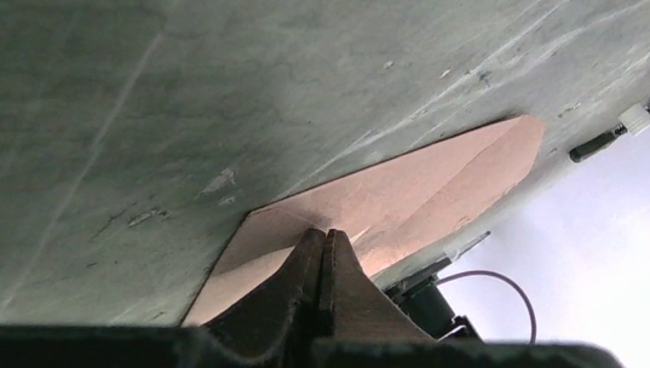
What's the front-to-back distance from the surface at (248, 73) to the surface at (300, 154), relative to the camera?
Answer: 32 mm.
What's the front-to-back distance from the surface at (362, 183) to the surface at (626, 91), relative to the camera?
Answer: 163 mm.
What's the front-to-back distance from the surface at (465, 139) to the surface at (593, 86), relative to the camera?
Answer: 63 mm.
